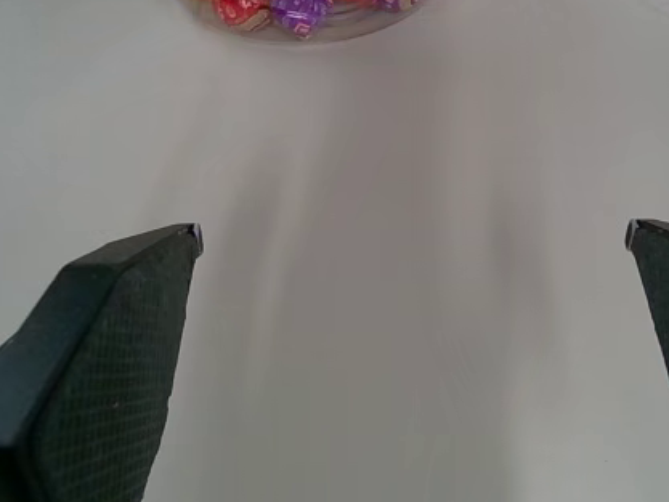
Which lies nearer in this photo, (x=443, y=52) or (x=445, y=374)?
(x=445, y=374)

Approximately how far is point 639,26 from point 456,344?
191 mm

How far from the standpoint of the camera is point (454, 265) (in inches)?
7.81

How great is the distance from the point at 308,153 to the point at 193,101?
2.35 inches

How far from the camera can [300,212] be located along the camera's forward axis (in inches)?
8.55

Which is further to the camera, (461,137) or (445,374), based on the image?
(461,137)

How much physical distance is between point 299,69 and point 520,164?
10.6 centimetres

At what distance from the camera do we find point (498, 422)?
0.166m

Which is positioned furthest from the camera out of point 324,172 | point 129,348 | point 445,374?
point 324,172

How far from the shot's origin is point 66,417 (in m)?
0.064

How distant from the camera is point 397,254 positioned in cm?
20.3

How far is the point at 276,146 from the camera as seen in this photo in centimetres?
24.0

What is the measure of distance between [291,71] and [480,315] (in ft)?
0.466

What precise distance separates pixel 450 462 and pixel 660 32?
0.222 metres

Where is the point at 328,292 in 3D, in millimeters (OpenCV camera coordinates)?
(-2, 12, 196)

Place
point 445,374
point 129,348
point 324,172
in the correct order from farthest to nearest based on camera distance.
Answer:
point 324,172, point 445,374, point 129,348

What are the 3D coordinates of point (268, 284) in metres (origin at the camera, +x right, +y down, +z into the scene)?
(-0.020, 0.010, 0.199)

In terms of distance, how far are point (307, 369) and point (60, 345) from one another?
0.386 feet

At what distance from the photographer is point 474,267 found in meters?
0.197

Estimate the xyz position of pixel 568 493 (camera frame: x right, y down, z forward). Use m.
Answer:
(0.057, 0.059, 0.152)

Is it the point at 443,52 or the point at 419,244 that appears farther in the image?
the point at 443,52

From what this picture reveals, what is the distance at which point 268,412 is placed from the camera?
17.2cm

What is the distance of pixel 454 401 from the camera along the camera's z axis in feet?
0.561
